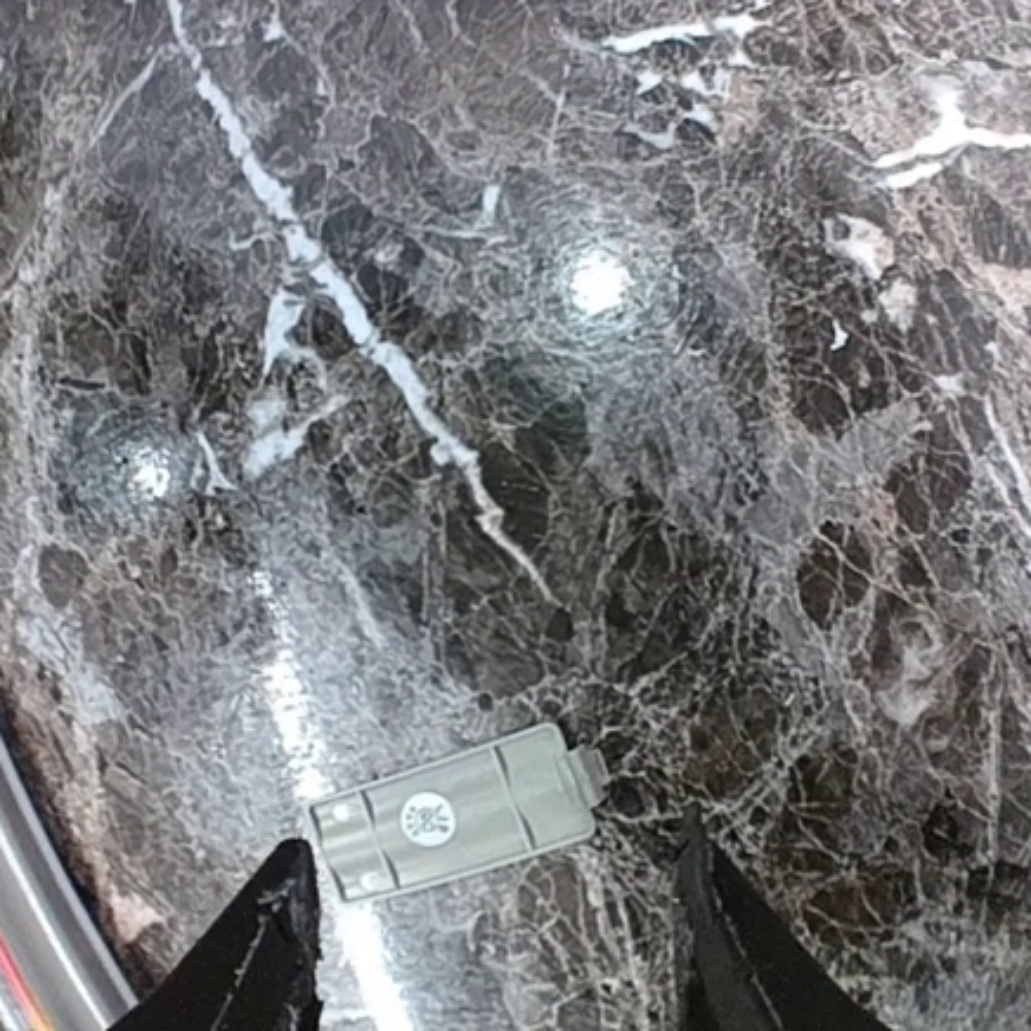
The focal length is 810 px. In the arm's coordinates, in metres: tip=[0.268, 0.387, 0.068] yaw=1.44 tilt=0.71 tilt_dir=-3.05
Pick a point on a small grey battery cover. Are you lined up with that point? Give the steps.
Small grey battery cover: pixel (509, 800)
Going straight down, the gripper lands at: (547, 804)
Error right in the picture ≈ -0.007 m
Error up in the picture ≈ 0.001 m
Picture right, in the arm's axes = (cos(yaw), sin(yaw)) = (cos(1.44), sin(1.44)) = (0.130, 0.991)
Picture up, in the arm's axes = (-sin(yaw), cos(yaw)) = (-0.991, 0.130)
Move = error right · picture right + error up · picture up = -0.007 · (0.130, 0.991) + 0.001 · (-0.991, 0.130) = (-0.002, -0.007) m
New position = tip + move = (0.268, 0.387) + (-0.002, -0.007) = (0.266, 0.380) m
Distance to move = √((-0.002)² + (-0.007)²) = 0.007 m
Lined up (within 0.02 m)? 0.007 < 0.02, so yes
